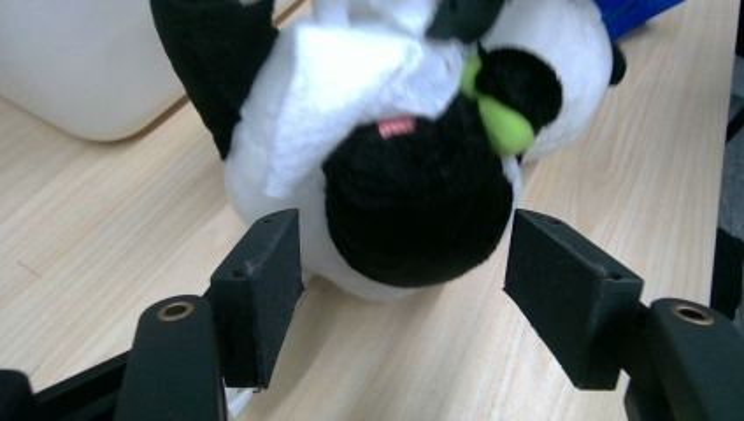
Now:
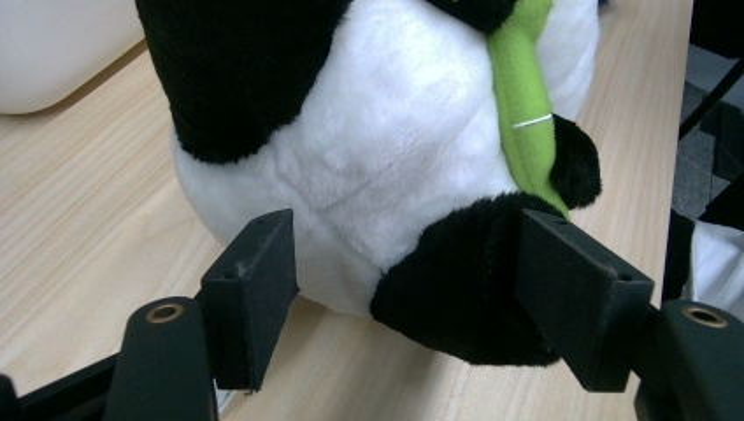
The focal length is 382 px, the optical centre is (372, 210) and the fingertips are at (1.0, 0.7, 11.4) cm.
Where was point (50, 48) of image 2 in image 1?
[137, 84]
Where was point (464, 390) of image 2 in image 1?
[505, 400]
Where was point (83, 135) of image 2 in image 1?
[160, 158]
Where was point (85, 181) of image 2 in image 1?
[161, 198]
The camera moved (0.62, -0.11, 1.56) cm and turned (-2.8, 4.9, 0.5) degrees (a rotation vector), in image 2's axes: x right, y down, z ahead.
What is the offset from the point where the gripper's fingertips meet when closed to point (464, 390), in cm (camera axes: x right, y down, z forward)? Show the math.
Match in image 1: (505, 400)
Lens distortion: small
Without the rotation = (505, 400) rotated by (2.8, -4.9, -0.5) degrees = (468, 372)
Disparity in y = 372 - 390 = -18 px
Pixels from centre = 372 - 210 = 162 px
Depth = (focal length · move down - pixels from centre · move ahead) / disparity = (382 · (-0.11) - 162 · 1.56) / (-18) = (-42.02 - 252.72) / (-18) = -294.74 / (-18) = 16.4 cm
Right of the camera = (x - centre x) · depth / focal length = (464 - 372) · 16.4 / 382 = 3.9 cm
Down from the camera = (y - centre y) · depth / focal length = (390 - 210) · 16.4 / 382 = 7.7 cm
Offset = (right, down, depth) - fingertips = (3.9, 7.7, 16.4) - (1.0, 0.7, 11.4) = (2.9, 7.0, 5.0) cm
If I closed now, would that point be between the fingertips? no
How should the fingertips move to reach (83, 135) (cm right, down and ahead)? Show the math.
Match in image 1: (160, 158)
Lens distortion: small
Without the rotation = (160, 158) rotated by (2.8, -4.9, -0.5) degrees = (112, 138)
Disparity in x = 112 - 83 = 29 px
Pixels from centre = 112 - 372 = -260 px
Depth = (focal length · move right - pixels from centre · move ahead) / disparity = (382 · 0.62 - (-260) · 1.56) / 29 = (236.84 - (-405.6)) / 29 = 642.44 / 29 = 22.2 cm
Right of the camera ≈ -17.0 cm
Down from the camera ≈ -4.4 cm
Offset = (right, down, depth) - fingertips = (-17.0, -4.4, 22.2) - (1.0, 0.7, 11.4) = (-18.0, -5.1, 10.8) cm
If I closed now, would that point be between the fingertips? no
